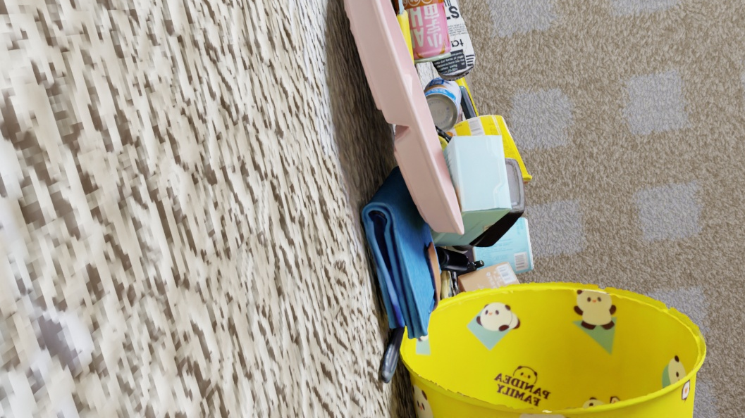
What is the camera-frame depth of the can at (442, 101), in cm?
85.3
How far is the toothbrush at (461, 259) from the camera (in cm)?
80.2
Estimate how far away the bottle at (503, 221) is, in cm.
76.8
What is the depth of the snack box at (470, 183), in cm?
66.7
